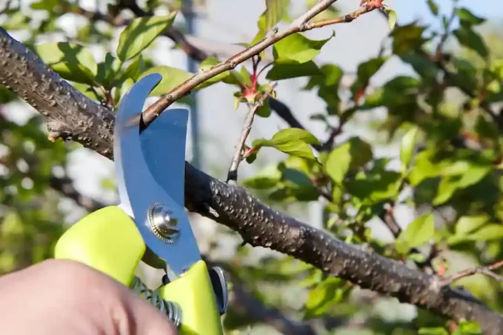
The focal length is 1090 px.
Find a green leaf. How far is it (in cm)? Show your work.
Pixel: (290, 142)
Edge pixels: (253, 141), (319, 144)
Size in pixels = sqrt((319 - 253)^2 + (144 - 141)^2) = 66 px
True size ≈ 2.7 cm
Depth = focal length * true size / size in pixels = 1090 * 2.7 / 66 = 44.6 cm
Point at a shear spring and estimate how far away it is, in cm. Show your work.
Pixel: (158, 301)
Edge pixels: (133, 281), (180, 319)
Size in pixels = sqrt((180 - 133)^2 + (319 - 281)^2) = 60 px
True size ≈ 2.0 cm
Depth = focal length * true size / size in pixels = 1090 * 2.0 / 60 = 36.3 cm
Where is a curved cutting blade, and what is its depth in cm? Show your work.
Pixel: (153, 174)
Edge pixels: (136, 84), (176, 273)
Size in pixels = sqrt((176 - 136)^2 + (273 - 84)^2) = 193 px
True size ≈ 6.9 cm
Depth = focal length * true size / size in pixels = 1090 * 6.9 / 193 = 39.0 cm
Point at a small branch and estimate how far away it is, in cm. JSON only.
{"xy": [256, 47], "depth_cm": 37.8}
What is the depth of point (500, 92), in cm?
64.3
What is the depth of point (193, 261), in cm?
39.3
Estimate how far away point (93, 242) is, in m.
0.349
